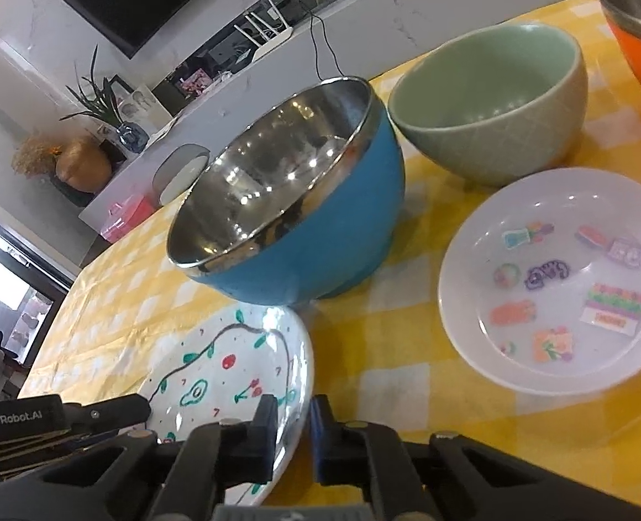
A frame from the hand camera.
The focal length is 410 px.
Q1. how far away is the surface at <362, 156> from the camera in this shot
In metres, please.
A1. Looks like 0.154 m.

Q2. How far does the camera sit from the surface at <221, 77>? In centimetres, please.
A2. Somewhere near 170.1 cm.

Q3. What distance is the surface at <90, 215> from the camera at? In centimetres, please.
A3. Depth: 224.5 cm.

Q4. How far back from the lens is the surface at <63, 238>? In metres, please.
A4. Maybe 2.313 m.

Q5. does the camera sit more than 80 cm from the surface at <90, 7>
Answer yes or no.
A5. Yes.

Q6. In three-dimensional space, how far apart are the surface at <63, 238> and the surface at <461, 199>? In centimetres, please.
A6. It's about 273.0 cm.

